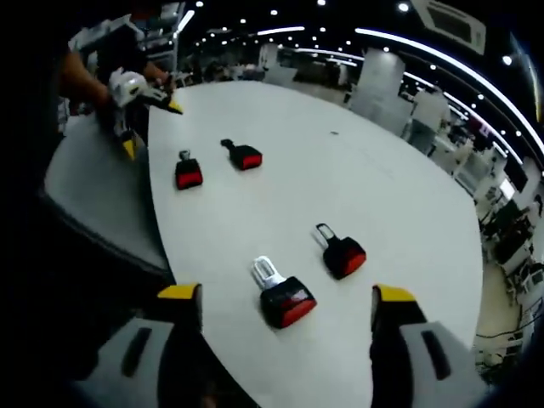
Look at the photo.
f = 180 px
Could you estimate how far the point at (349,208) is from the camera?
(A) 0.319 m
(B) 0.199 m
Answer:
(A)
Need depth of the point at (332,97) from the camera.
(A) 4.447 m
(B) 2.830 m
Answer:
(A)
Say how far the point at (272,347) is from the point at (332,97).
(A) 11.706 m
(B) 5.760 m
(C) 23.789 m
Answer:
(B)
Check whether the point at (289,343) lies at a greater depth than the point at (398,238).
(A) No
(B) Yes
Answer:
(A)
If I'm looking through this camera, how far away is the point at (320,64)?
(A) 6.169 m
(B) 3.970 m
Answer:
(B)
